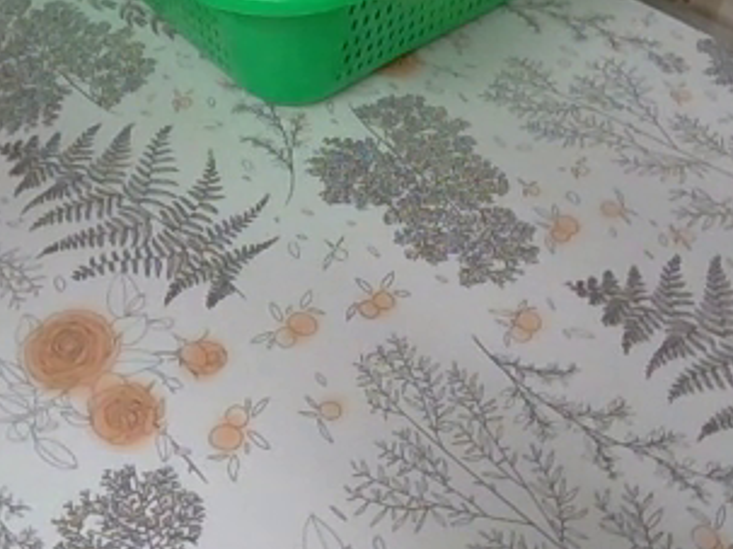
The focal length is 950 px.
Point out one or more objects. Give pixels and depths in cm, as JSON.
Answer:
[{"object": "basket", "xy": [402, 15], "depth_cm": 47.0}]

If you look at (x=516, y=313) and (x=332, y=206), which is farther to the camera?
(x=332, y=206)

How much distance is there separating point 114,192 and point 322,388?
14.8 centimetres

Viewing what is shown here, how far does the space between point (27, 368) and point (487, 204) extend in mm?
221

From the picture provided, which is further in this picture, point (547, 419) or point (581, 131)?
point (581, 131)

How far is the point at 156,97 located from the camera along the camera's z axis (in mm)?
494

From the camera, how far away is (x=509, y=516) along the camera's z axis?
358mm

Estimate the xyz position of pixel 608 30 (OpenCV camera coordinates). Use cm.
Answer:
(13.6, -13.9, 53.9)

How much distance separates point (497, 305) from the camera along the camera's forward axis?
16.40 inches

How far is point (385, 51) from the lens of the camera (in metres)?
0.490

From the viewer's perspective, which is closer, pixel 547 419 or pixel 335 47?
pixel 547 419

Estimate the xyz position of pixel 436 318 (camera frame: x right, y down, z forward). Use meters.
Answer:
(0.029, 0.018, 0.412)

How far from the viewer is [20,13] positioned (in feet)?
1.766

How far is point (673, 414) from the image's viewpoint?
0.387 m

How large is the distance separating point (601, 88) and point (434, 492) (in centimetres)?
25.0

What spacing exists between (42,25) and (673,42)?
1.185ft

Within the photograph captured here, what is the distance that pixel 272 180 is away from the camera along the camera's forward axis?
0.459m

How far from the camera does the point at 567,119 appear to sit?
49.2 cm
